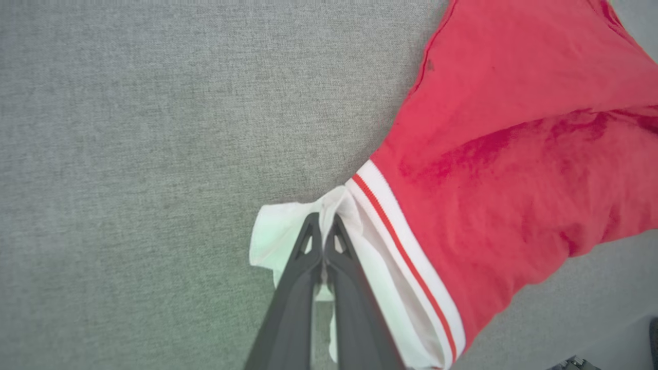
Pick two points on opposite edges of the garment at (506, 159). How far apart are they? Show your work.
Real size: about 16.2 cm
Edges: (428, 43), (572, 256)
Apparent size = sqrt((572 - 428)^2 + (256 - 43)^2) = 257 px
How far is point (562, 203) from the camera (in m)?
0.14
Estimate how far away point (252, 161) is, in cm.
12.8
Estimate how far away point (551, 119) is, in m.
0.15
